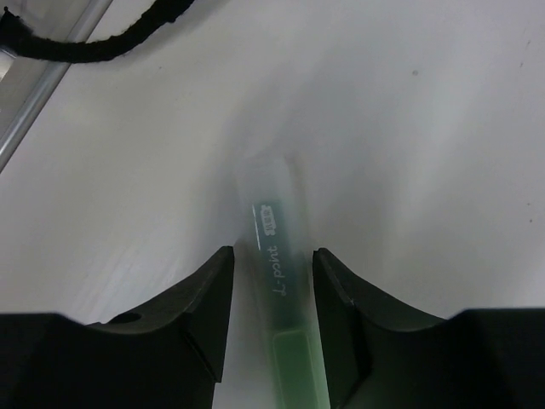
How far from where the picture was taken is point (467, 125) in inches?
6.14

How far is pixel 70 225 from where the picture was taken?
0.500ft

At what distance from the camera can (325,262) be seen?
0.123 m

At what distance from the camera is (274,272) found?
14.6cm

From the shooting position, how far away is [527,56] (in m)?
0.158

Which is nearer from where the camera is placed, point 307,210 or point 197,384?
point 197,384

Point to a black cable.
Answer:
(85,46)

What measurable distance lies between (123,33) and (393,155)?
12.9 centimetres

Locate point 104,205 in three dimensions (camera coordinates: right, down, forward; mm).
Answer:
(-80, -1, 153)

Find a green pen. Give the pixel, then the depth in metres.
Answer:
(274, 222), 0.150 metres

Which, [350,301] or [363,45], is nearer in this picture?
[350,301]

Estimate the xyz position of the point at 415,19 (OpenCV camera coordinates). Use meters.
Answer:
(0.065, -0.091, 0.159)

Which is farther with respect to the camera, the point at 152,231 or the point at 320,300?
the point at 152,231

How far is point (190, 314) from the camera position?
0.078m

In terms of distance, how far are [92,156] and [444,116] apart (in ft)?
0.542

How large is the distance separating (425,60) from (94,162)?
16.2 centimetres

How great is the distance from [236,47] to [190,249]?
9.7cm

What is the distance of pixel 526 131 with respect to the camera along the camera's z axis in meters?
0.156

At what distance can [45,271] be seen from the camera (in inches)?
5.96
